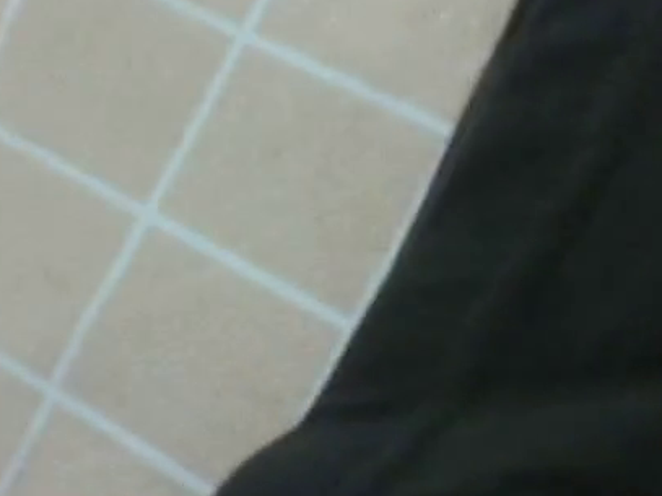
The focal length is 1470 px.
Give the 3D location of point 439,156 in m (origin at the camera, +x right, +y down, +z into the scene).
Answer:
(0.019, -0.016, 0.257)

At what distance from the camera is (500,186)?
0.241 meters

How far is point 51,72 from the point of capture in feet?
0.955

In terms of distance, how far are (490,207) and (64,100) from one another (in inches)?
3.73

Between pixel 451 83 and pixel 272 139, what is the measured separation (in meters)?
0.035

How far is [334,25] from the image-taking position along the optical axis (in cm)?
26.9

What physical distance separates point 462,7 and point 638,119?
0.041m

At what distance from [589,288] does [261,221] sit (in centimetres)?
6.5

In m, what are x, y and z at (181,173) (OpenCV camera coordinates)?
(-0.028, -0.014, 0.276)

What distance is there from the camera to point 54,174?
0.286m

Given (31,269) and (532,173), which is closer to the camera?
(532,173)

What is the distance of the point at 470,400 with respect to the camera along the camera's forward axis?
233mm

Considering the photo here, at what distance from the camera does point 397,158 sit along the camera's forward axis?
260mm

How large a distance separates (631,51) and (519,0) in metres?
0.022

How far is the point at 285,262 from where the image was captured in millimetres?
265

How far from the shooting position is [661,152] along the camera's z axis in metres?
0.235

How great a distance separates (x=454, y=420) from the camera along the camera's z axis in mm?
234

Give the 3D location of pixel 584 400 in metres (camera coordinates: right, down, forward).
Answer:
(0.038, 0.023, 0.226)

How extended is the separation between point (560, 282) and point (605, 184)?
1.8cm
